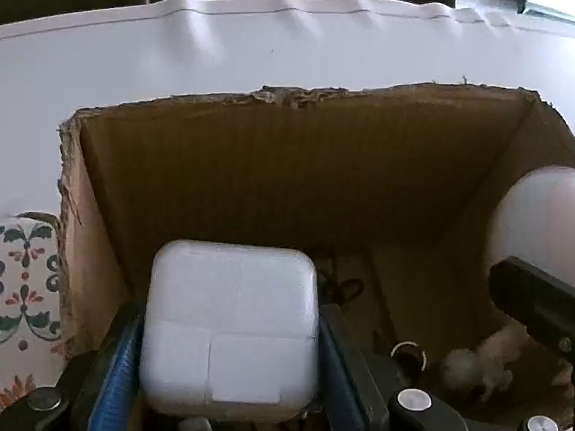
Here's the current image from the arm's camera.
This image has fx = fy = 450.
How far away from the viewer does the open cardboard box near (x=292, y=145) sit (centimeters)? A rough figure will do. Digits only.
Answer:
19
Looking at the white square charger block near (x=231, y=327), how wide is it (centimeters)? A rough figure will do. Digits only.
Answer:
4
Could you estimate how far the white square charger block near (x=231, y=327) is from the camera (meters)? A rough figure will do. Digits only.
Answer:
0.10
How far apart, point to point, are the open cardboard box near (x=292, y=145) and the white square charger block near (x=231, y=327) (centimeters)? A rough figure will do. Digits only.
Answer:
11
